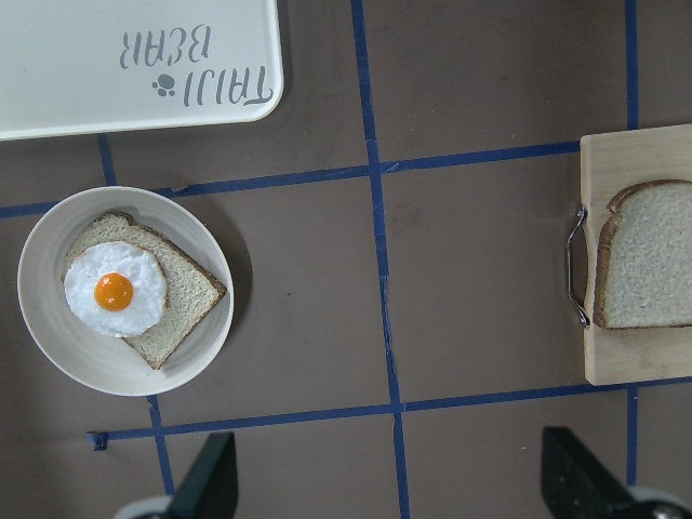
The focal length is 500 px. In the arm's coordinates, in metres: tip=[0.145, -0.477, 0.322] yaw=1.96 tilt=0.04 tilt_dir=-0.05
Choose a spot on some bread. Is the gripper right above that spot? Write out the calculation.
Bread: at (644, 242)
Where the gripper would land: (367, 276)
Gap right in the image ≈ 0.251 m
Gap up in the image ≈ 0.031 m
Image right, in the arm's axes = (cos(yaw), sin(yaw)) = (cos(1.96), sin(1.96)) = (-0.379, 0.925)
Image up, in the arm's axes = (-sin(yaw), cos(yaw)) = (-0.925, -0.379)
Move = gap right × image right + gap up × image up = 0.251 × (-0.379, 0.925) + 0.031 × (-0.925, -0.379) = (-0.124, 0.220) m
Target = tip + move = (0.145, -0.477) + (-0.124, 0.220) = (0.021, -0.257) m
Length of the move = √((-0.124)² + 0.220²) = 0.253 m
Lined up (within 0.02 m)? 0.253 ≥ 0.02, so no
